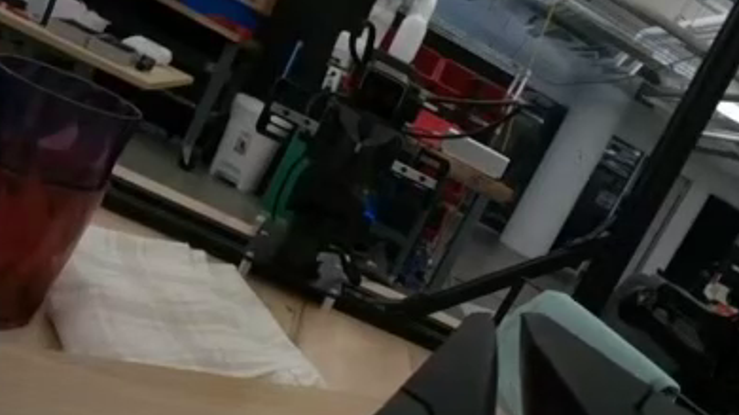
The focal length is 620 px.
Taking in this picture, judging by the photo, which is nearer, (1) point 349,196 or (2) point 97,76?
(1) point 349,196

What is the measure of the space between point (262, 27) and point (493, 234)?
2594mm

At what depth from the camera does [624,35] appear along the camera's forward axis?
4.976m

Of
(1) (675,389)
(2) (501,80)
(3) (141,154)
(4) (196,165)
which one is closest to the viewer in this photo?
(1) (675,389)

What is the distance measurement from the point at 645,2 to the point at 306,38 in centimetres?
263.2

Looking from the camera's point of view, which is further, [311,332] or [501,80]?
[501,80]

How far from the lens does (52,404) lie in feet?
1.096

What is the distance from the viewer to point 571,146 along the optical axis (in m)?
5.371

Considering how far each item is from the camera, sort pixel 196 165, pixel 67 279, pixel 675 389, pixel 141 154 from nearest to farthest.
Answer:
pixel 675 389 → pixel 67 279 → pixel 141 154 → pixel 196 165

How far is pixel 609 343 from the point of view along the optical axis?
415mm

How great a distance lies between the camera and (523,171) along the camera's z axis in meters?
5.421

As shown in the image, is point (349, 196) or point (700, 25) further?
point (700, 25)

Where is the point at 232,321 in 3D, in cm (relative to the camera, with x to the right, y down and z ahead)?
(-12.0, 10.1, 56.1)

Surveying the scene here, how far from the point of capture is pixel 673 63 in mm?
4938

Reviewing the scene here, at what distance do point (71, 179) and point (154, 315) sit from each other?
13.7 centimetres

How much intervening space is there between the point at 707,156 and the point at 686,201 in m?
0.450

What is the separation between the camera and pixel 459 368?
3.08 inches

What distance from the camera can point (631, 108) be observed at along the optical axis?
17.399 feet

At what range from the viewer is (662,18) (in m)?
4.502

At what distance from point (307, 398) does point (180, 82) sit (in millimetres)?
2490

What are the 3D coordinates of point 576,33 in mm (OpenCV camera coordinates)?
(1832, -1542, 5293)

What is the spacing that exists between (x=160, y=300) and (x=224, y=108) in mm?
4675

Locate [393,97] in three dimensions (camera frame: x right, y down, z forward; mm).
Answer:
(25, -108, 616)
